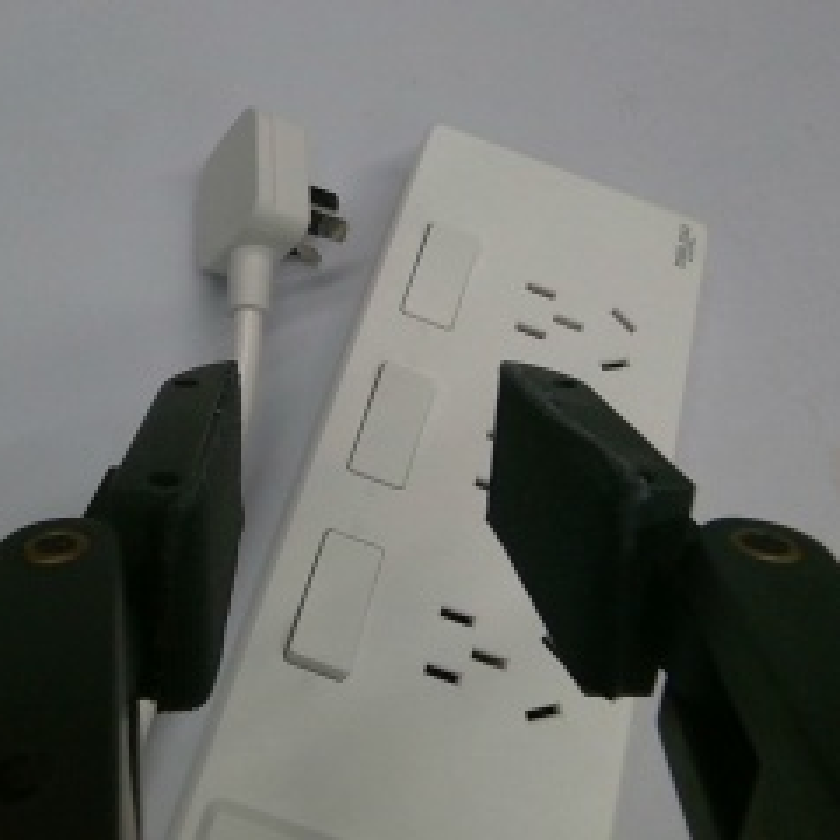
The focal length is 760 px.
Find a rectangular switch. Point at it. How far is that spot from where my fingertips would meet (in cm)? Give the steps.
Where the fingertips would meet: at (387, 463), depth ≈ 11.2 cm
Rectangular switch: at (348, 565), depth ≈ 16.4 cm
Forward = object depth - fingertip depth = 16.4 - 11.2 = 5.2 cm
Right of the fingertips ≈ -0.4 cm
Down from the fingertips ≈ 2.5 cm
Distance = √(forward² + right² + down²) = √(5.2² + (-0.4)² + 2.5²) = 5.8 cm
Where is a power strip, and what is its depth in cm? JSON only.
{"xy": [407, 726], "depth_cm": 15.4}
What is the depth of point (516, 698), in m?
0.159
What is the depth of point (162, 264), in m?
0.208
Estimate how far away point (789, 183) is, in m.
0.246
